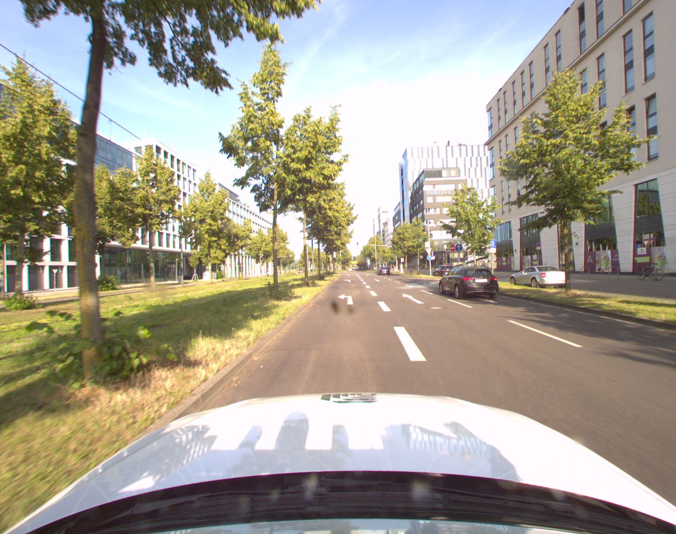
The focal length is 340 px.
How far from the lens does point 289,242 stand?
210ft

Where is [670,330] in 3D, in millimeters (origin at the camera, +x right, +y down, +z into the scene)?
(7424, 1407, 7463)

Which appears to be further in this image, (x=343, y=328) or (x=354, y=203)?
(x=354, y=203)

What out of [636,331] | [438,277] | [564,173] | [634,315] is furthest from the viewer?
[438,277]

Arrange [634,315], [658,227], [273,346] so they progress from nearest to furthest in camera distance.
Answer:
[273,346]
[634,315]
[658,227]

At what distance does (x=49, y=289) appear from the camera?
43059mm

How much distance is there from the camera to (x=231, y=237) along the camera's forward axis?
4361cm

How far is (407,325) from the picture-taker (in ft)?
28.1

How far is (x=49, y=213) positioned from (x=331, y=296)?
25023 millimetres

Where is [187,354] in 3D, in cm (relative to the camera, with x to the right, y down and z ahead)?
(-216, 125, 496)

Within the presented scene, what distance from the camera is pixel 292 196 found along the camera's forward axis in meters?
13.5

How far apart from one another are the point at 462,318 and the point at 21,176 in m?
17.1

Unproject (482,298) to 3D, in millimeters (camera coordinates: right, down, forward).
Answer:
(6472, 1400, 15157)

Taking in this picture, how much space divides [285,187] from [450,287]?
29.9 ft

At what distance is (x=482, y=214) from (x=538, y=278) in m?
5.80

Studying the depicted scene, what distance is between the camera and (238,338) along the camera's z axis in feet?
21.2

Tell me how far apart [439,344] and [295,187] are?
869 centimetres

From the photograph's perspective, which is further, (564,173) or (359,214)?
(359,214)

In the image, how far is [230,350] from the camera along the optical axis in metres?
5.69

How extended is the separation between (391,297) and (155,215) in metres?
18.3

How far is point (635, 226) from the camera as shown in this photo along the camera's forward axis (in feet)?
84.1

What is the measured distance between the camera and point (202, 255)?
65766mm
